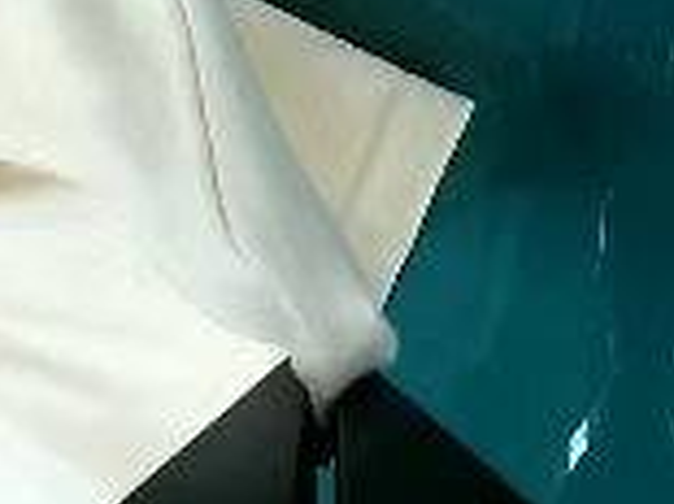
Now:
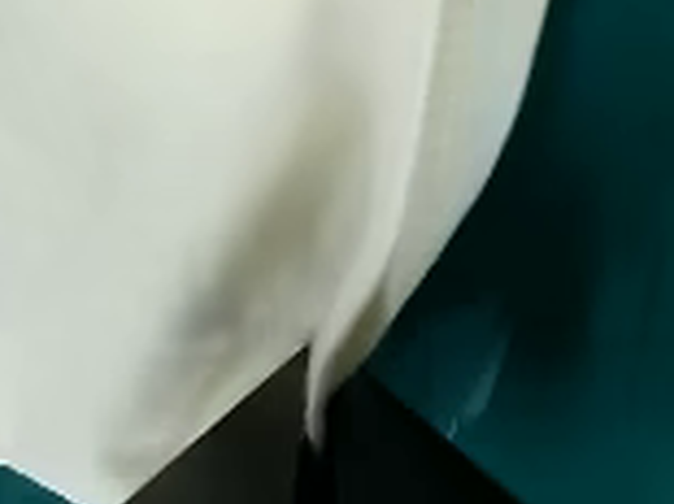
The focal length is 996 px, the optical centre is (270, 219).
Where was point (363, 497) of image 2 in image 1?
on the gripper
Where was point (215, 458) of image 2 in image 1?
on the gripper
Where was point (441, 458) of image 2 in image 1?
on the gripper
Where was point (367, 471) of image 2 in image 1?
on the gripper
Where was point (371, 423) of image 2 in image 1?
on the gripper
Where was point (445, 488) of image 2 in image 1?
on the gripper
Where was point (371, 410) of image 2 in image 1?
on the gripper
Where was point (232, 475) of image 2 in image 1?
on the gripper
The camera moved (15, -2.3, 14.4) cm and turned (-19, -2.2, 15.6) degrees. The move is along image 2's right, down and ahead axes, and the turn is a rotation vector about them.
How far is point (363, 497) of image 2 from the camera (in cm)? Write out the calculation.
In image 1: it moves with the camera, so can't triangulate
Depth by eye ≈ 11.3 cm
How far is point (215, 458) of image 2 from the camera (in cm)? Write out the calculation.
In image 1: it moves with the camera, so can't triangulate
Depth by eye ≈ 12.2 cm
